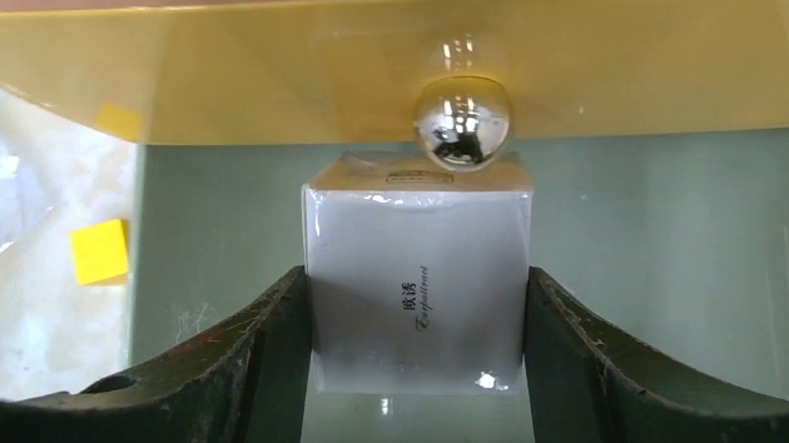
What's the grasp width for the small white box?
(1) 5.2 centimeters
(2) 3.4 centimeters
1
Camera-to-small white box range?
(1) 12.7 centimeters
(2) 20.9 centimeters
1
